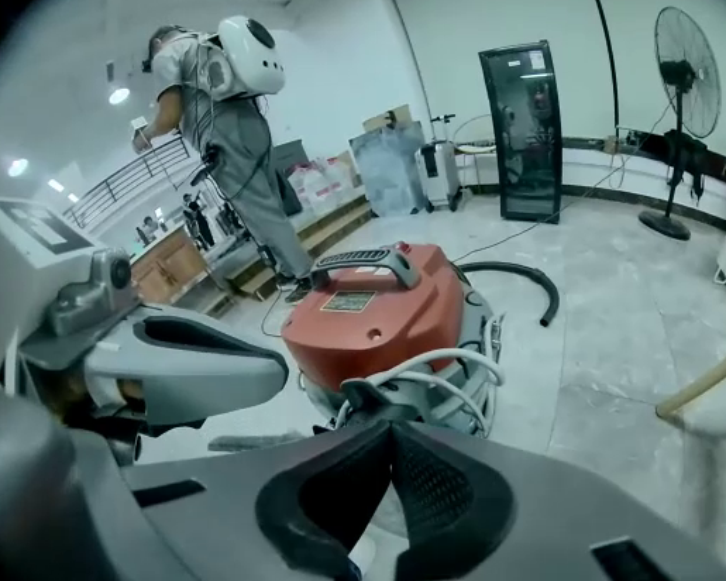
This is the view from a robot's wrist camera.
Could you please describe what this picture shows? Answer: A wide-angle view from a gripper shows a red machine with a handle on a pale tiled floor, with a person wearing a white backpack-like device standing near some steps and a fan and a tall dark cabinet in the background.
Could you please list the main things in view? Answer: Red machine, person, standing fan, dark cabinet, hose, steps, railing, gripper.
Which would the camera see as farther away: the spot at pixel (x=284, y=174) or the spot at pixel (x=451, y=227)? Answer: spot at pixel (x=284, y=174)
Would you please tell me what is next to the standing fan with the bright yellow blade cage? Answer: The fan's cage is dark, not yellow; a tall dark cabinet stands to its left.
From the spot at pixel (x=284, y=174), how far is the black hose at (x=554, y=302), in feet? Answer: 9.4
